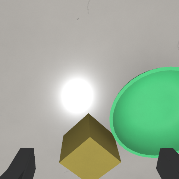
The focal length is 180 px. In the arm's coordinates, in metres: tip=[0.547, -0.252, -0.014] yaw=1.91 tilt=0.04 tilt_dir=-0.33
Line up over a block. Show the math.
Block: pixel (89, 149)
Where the gripper would land: (91, 106)
Gap right in the picture ~ -0.002 m
Gap up in the picture ~ -0.021 m
Picture right, in the arm's axes = (cos(yaw), sin(yaw)) = (cos(1.91), sin(1.91)) = (-0.333, 0.943)
Picture up, in the arm's axes = (-sin(yaw), cos(yaw)) = (-0.943, -0.333)
Move = gap right * picture right + gap up * picture up = -0.002 * (-0.333, 0.943) + (-0.021) * (-0.943, -0.333) = (0.020, 0.005) m
New position = tip + move = (0.547, -0.252) + (0.020, 0.005) = (0.567, -0.247) m
Length of the move = sqrt(0.020**2 + 0.005**2) = 0.021 m
Lined up before moving (within 0.02 m)? 0.021 >= 0.02, so no
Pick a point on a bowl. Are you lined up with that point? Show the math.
Bowl: pixel (162, 111)
Where the gripper would land: (91, 106)
Gap right in the picture ~ 0.070 m
Gap up in the picture ~ -0.002 m
Picture right, in the arm's axes = (cos(yaw), sin(yaw)) = (cos(1.91), sin(1.91)) = (-0.333, 0.943)
Picture up, in the arm's axes = (-sin(yaw), cos(yaw)) = (-0.943, -0.333)
Move = gap right * picture right + gap up * picture up = 0.070 * (-0.333, 0.943) + (-0.002) * (-0.943, -0.333) = (-0.021, 0.067) m
New position = tip + move = (0.547, -0.252) + (-0.021, 0.067) = (0.526, -0.185) m
Length of the move = sqrt((-0.021)**2 + 0.067**2) = 0.070 m
Lined up (within 0.02 m)? 0.070 >= 0.02, so no
